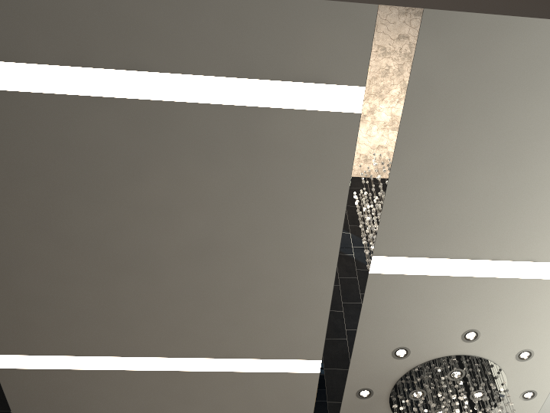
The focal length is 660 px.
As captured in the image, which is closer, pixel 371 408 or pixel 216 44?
pixel 216 44

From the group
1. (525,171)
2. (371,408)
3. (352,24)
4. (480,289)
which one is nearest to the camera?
(352,24)

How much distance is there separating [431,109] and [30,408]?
16.4 ft

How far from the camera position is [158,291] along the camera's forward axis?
594 cm

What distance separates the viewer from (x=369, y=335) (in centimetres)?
634

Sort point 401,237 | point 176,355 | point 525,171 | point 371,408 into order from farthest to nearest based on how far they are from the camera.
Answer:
point 371,408 > point 176,355 > point 401,237 > point 525,171

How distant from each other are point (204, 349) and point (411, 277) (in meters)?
2.13

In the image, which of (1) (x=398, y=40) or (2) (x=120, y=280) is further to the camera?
(2) (x=120, y=280)

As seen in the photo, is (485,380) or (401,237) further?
(485,380)

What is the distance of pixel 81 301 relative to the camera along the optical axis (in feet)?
19.6

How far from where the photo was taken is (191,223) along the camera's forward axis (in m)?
5.52

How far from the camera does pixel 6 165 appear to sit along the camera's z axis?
5189 millimetres

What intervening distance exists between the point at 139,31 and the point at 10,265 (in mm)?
2368

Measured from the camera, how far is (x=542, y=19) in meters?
4.62

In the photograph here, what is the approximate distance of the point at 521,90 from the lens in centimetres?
490

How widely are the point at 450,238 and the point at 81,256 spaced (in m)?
3.14

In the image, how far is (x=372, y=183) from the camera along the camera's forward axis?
5.33 meters

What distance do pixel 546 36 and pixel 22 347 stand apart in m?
5.17

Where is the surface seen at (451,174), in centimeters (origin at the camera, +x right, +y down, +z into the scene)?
(139, -25, 529)

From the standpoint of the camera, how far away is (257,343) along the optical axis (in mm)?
6361

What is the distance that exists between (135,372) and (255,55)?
3.46 metres

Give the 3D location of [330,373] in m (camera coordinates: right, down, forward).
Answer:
(0.57, 1.71, 6.65)

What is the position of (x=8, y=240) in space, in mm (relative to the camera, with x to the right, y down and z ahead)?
(-2167, 297, 5587)
